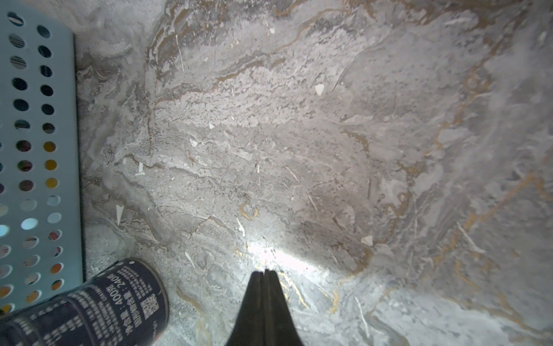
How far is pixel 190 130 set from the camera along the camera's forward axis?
0.484 ft

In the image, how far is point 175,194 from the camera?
0.513ft

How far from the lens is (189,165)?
15.0cm

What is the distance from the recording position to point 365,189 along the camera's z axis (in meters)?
0.110

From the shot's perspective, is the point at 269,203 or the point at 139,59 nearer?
the point at 269,203

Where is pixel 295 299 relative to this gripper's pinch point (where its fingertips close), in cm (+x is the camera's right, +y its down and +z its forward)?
(1.8, 2.8, 3.3)

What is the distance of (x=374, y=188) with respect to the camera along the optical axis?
0.356 feet

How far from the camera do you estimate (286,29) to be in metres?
0.119

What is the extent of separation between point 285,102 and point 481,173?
0.344 ft

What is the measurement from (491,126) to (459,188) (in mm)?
30

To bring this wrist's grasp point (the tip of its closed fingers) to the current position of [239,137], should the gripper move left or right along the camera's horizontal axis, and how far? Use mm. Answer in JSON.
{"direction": "left", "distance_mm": 20}

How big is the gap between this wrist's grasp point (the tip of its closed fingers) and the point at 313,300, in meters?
0.049

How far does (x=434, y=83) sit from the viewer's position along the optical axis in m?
0.097

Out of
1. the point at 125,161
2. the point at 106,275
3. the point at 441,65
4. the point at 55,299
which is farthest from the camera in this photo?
the point at 125,161

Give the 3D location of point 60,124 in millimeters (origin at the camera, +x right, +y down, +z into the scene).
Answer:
(-187, -39, 175)

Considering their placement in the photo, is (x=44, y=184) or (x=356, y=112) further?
(x=44, y=184)

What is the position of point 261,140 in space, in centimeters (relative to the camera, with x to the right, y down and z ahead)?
(-0.4, -1.9, 12.9)

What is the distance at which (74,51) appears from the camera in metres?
0.186

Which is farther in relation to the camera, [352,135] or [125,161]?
[125,161]

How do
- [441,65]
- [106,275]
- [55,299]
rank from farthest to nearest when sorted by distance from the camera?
[106,275] → [55,299] → [441,65]

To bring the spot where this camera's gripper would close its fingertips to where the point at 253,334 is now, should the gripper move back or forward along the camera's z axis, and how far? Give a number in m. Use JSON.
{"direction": "back", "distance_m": 0.037}

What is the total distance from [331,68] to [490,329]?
149 mm

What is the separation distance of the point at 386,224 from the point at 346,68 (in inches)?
3.33

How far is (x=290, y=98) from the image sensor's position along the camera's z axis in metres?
0.121

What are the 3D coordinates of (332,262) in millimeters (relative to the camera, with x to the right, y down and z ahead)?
(40, 52, 119)

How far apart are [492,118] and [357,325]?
0.124 m

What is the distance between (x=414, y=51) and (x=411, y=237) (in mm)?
90
